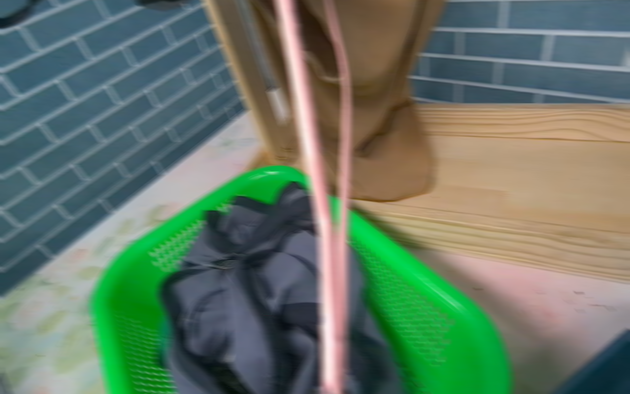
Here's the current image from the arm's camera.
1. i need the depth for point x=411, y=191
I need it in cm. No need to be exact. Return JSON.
{"answer_cm": 50}
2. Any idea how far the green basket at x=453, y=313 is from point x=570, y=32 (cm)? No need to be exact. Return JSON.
{"answer_cm": 42}
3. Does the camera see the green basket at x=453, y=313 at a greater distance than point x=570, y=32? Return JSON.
{"answer": false}
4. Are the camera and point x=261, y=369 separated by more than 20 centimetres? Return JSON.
{"answer": true}
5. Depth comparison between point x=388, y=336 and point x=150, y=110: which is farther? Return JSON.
{"answer": "point x=150, y=110"}
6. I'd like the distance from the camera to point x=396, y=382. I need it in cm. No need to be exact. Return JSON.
{"answer_cm": 30}
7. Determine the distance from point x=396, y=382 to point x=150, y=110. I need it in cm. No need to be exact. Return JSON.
{"answer_cm": 68}
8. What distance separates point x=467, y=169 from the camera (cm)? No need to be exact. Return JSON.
{"answer_cm": 51}
